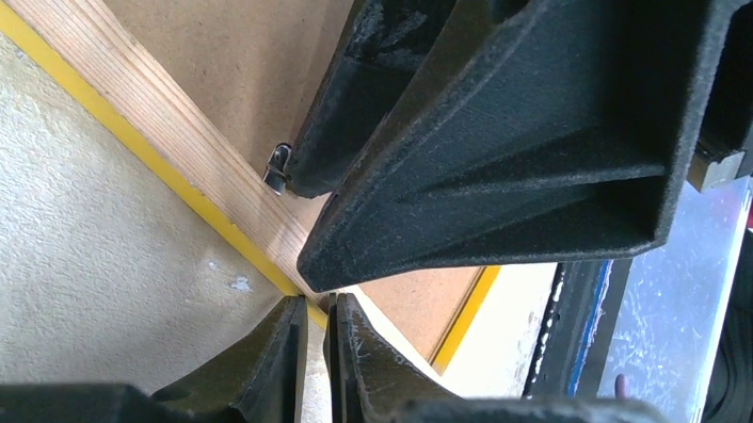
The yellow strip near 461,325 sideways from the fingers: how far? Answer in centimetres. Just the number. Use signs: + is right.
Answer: 6.1
